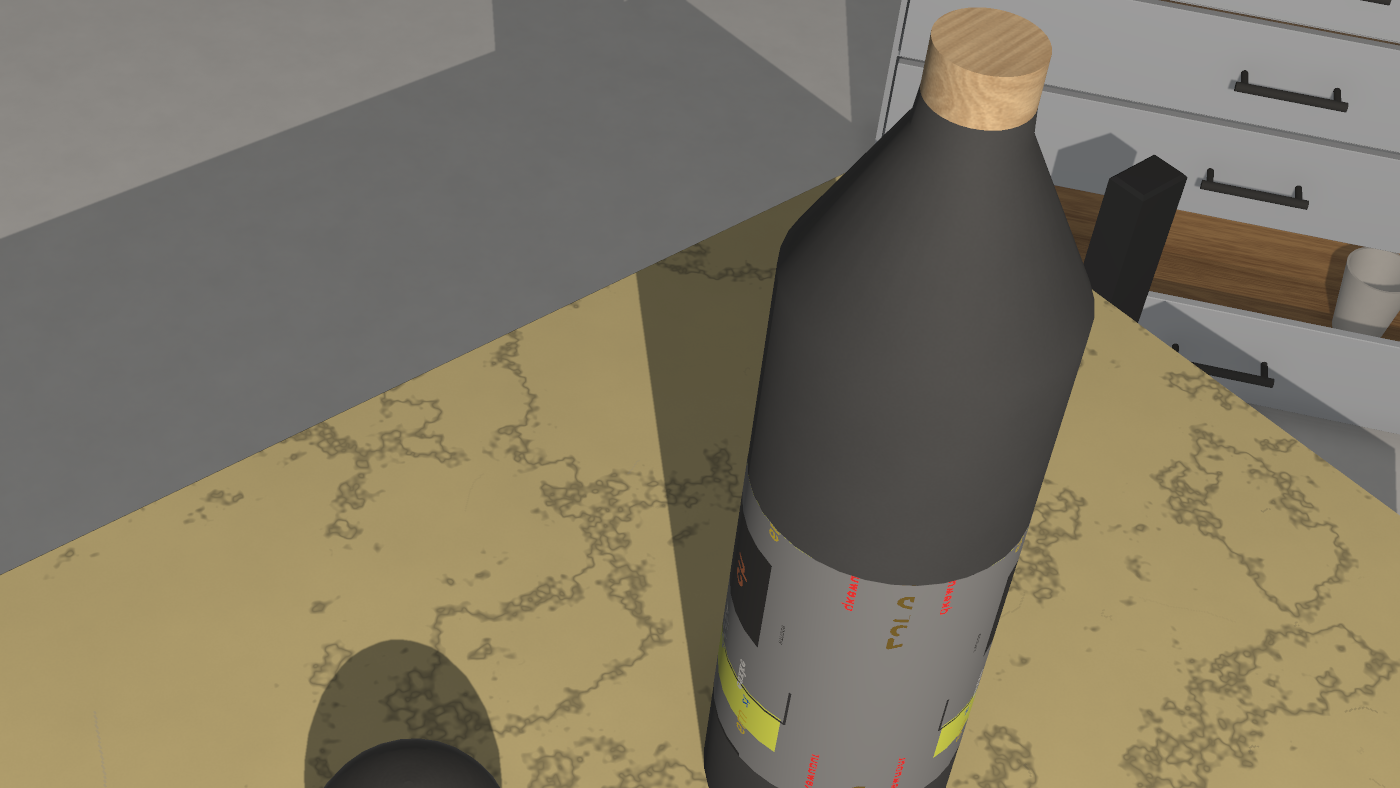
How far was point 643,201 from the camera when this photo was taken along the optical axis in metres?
2.37

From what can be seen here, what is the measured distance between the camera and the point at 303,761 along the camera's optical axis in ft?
2.15

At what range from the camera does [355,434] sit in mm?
768

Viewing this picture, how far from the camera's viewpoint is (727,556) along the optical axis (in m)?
0.74

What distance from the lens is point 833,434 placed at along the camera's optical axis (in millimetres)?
501

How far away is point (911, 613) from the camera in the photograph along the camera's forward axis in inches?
21.31

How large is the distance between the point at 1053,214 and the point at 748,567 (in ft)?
0.51

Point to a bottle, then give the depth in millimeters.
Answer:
(900, 432), 490 millimeters

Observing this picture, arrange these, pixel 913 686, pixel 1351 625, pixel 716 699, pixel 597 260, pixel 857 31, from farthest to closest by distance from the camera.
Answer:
pixel 857 31, pixel 597 260, pixel 1351 625, pixel 716 699, pixel 913 686

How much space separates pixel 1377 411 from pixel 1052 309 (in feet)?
5.93

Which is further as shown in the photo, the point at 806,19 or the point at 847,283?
the point at 806,19

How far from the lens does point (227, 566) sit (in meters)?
0.71

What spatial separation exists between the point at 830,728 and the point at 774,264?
33.0cm

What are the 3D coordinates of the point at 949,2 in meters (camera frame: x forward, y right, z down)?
(2.087, 0.281, -0.441)

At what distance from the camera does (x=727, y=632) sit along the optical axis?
1.988 feet

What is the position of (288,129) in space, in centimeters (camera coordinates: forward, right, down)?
(241.2, -53.6, -34.5)

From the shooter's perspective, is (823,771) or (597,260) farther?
(597,260)

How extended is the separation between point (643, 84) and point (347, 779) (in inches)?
80.47
